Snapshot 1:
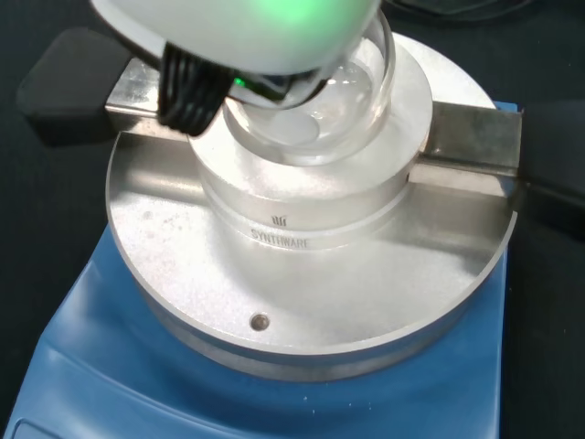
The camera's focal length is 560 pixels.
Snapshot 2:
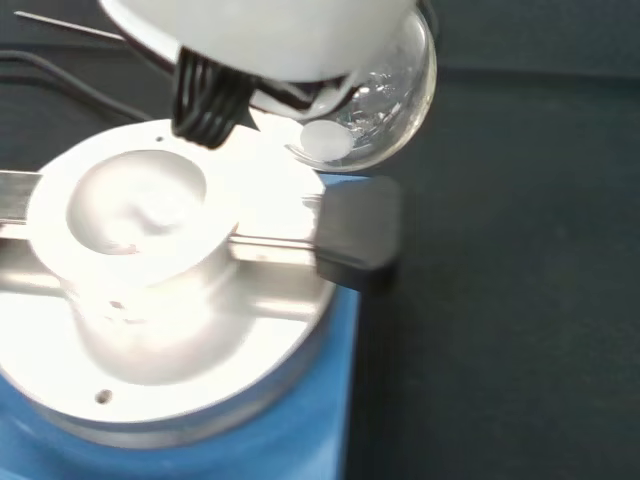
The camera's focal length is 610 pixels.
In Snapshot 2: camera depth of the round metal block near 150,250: 0.207 meters.
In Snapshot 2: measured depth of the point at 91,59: 0.447 meters.
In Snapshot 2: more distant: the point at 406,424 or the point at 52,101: The point at 52,101.
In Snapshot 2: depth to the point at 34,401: 0.207 meters.
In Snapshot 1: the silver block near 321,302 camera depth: 0.171 meters.
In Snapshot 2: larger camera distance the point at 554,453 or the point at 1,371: The point at 554,453.
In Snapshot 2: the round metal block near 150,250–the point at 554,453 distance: 0.202 meters.
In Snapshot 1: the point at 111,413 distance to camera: 0.186 meters.
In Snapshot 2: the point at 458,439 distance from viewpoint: 0.285 meters.
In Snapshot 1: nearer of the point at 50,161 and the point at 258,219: The point at 258,219.
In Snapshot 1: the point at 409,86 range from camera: 0.176 meters.
